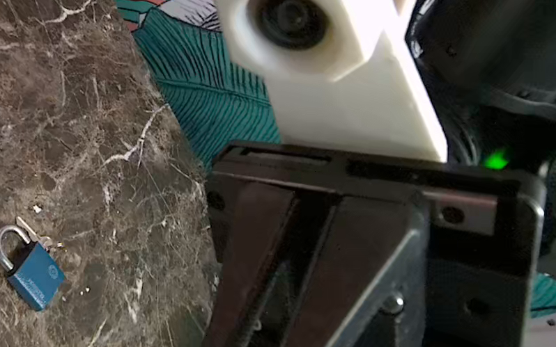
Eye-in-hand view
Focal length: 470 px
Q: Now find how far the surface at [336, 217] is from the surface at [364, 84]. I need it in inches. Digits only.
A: 1.4
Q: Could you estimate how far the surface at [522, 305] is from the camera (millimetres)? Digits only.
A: 153
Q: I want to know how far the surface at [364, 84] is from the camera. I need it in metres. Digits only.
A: 0.137
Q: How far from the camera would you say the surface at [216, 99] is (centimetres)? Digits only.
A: 71.5
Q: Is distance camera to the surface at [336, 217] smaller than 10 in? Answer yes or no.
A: yes
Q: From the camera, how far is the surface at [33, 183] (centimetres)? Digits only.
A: 36.5
